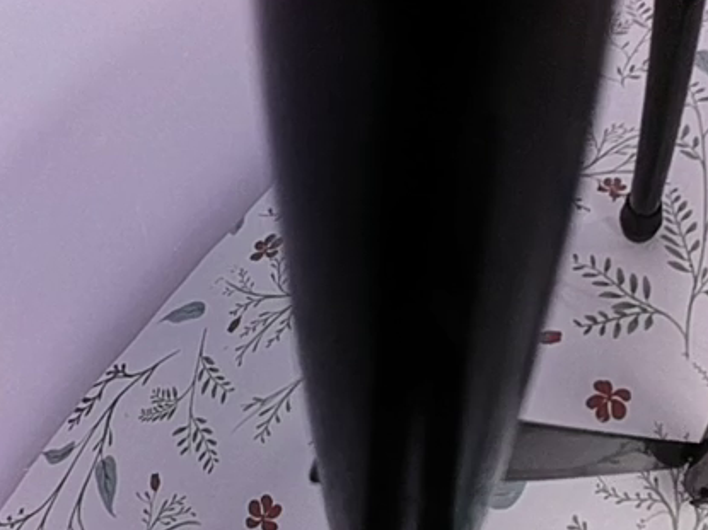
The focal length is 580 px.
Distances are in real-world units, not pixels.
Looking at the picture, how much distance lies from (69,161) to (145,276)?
8.3 centimetres

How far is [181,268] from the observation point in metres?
0.336

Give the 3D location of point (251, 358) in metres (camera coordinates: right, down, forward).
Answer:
(-0.049, 0.044, 0.272)

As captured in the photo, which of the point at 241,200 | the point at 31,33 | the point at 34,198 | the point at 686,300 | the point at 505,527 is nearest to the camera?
the point at 505,527

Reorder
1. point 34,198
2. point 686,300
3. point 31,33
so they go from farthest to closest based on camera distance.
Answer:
1. point 34,198
2. point 31,33
3. point 686,300

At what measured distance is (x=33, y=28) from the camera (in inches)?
9.06

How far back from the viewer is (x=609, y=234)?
0.238 meters

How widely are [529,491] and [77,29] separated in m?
0.283

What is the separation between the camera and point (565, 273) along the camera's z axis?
23.5cm

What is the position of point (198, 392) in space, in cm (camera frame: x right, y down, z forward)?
(-7.6, 6.1, 27.1)

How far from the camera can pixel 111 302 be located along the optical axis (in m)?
0.309

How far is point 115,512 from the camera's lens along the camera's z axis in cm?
24.5

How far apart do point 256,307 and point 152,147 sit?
105 millimetres

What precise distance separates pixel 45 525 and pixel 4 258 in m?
0.139

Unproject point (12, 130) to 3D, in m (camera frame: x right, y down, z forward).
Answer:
(-0.163, -0.064, 0.241)

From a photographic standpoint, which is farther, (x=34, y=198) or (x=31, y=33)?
(x=34, y=198)

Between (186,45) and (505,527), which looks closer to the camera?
(505,527)

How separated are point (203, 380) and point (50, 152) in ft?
0.448

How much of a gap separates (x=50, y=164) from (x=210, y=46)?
0.361ft

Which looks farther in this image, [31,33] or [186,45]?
[186,45]

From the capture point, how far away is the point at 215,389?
26.8cm

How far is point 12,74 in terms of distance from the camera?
23.1 centimetres

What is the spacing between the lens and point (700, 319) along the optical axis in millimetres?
198
